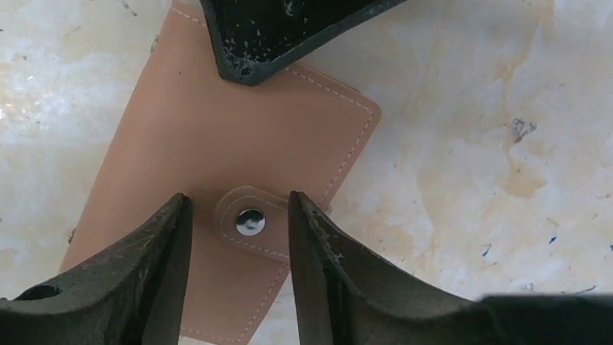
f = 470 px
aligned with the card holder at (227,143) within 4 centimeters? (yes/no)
Yes.
